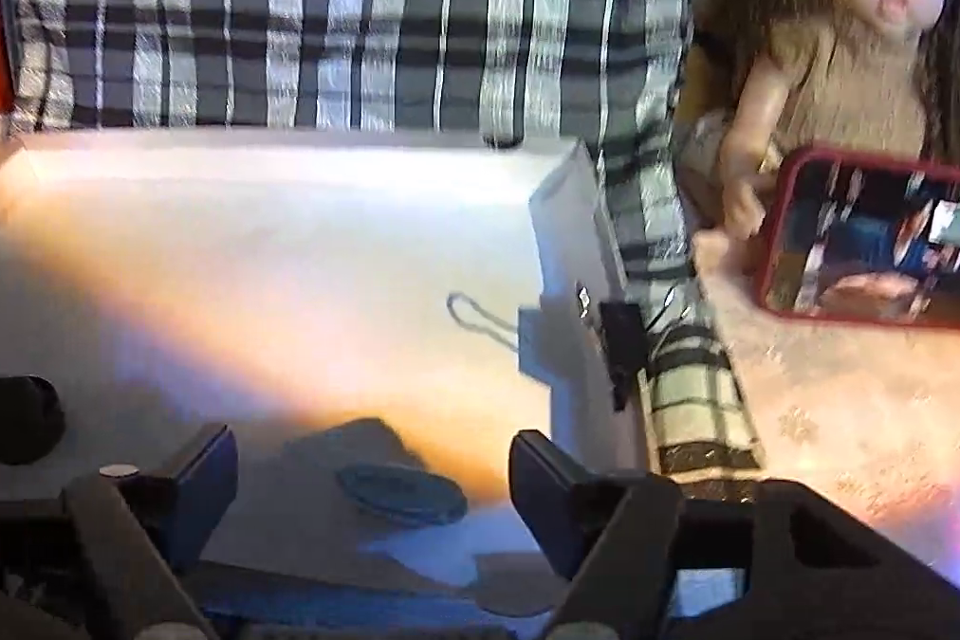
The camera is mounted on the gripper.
I need the length of the flat bluish round lid. 3.8 cm.
Next: the black binder clip or the long-haired doll, which is closer to the camera? The black binder clip.
Which of the two, the red case or the flat bluish round lid, is further from the camera? The red case.
